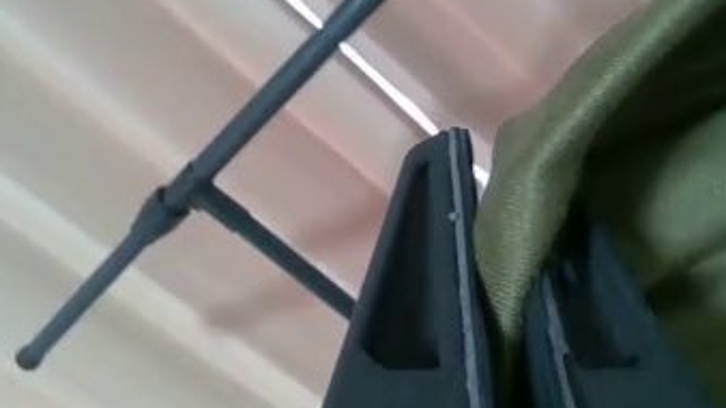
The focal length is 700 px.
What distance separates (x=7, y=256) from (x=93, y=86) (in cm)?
28.8

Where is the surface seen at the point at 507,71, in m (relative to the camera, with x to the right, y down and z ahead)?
(0.159, -0.144, 0.748)

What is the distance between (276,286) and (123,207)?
0.675 ft

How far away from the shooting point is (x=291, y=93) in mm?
527

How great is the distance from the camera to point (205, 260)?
0.885 m

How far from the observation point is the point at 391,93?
2.461 ft

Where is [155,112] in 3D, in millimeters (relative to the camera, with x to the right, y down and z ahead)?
(-222, -100, 785)

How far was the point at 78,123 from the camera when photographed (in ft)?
2.619

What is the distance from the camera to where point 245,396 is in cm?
99.7

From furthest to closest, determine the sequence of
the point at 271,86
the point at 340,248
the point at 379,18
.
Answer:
the point at 340,248 → the point at 379,18 → the point at 271,86

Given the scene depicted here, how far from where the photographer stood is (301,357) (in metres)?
0.946

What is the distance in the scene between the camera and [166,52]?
766mm

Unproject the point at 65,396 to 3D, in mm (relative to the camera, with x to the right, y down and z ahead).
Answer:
(-404, 264, 1010)

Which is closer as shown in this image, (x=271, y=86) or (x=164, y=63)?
(x=271, y=86)

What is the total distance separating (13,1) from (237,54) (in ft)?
0.729

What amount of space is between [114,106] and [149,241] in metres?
0.240

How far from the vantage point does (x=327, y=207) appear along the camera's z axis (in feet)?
2.774

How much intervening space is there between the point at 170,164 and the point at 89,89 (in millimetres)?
115

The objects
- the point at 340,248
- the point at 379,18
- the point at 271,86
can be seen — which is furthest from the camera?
the point at 340,248

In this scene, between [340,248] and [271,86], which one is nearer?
[271,86]

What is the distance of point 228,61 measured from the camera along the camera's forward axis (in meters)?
0.773

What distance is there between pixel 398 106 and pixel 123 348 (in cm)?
50.5
